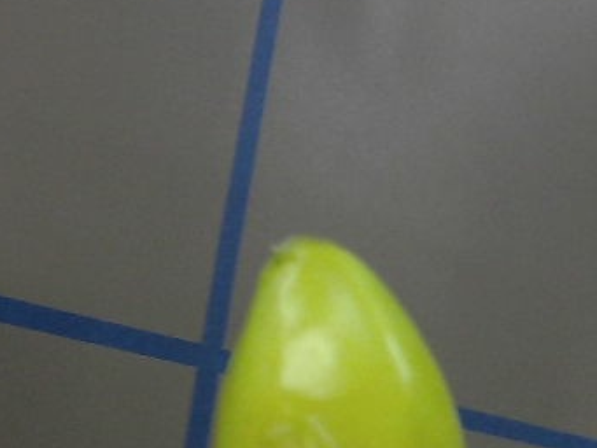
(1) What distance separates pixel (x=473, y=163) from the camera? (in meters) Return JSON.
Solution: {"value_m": 0.432}
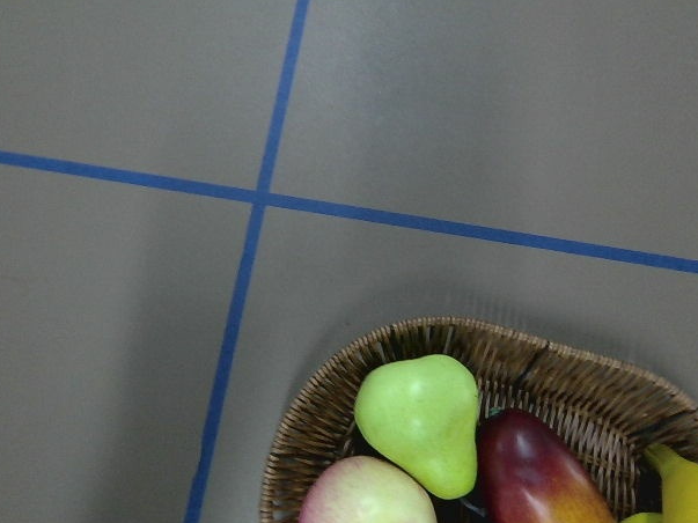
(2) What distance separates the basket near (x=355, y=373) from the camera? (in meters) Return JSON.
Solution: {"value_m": 0.357}
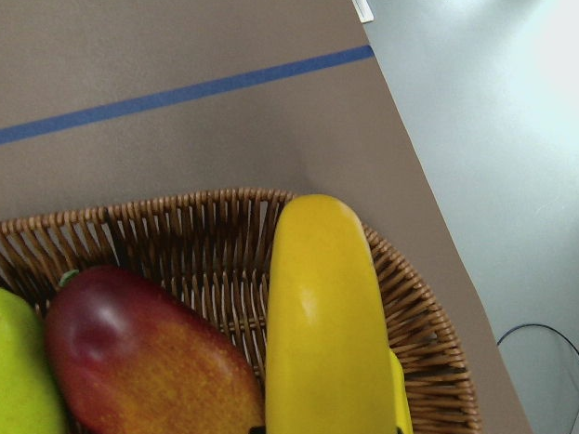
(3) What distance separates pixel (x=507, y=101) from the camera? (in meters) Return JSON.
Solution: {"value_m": 1.347}
